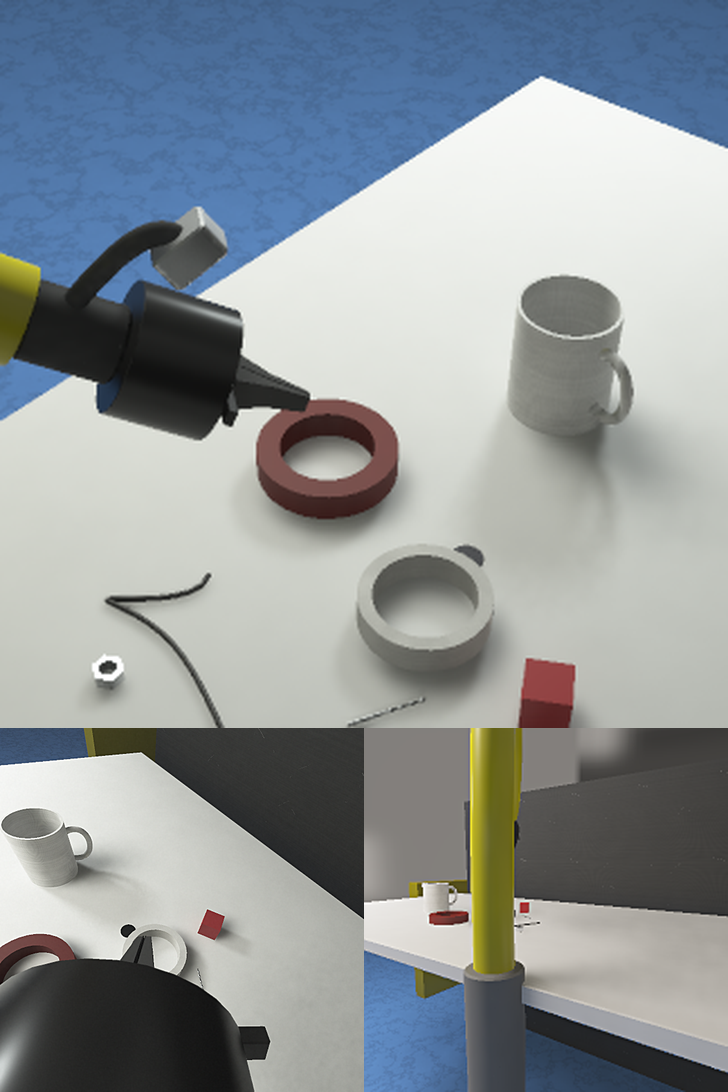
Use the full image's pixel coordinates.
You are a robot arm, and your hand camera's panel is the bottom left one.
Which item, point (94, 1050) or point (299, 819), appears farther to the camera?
point (299, 819)

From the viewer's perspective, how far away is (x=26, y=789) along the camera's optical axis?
0.550 m

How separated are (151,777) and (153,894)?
50.9 centimetres

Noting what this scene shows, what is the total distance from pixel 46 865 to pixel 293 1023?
1.517 feet

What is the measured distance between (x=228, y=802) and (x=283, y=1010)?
0.635m

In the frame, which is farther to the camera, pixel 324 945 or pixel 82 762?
pixel 82 762

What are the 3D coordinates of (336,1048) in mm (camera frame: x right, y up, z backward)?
(224, -200, -305)

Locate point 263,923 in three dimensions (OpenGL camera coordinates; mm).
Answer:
(161, -28, -417)

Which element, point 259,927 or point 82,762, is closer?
point 259,927

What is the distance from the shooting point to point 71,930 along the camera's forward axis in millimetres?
345

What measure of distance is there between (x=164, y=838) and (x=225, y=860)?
0.527 ft

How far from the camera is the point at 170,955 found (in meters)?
0.346

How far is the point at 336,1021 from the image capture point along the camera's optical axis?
328mm

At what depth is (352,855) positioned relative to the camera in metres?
0.499

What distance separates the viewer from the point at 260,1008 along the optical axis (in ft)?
1.051

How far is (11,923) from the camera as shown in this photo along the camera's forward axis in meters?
0.335

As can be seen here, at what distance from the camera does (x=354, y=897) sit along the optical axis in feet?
1.754
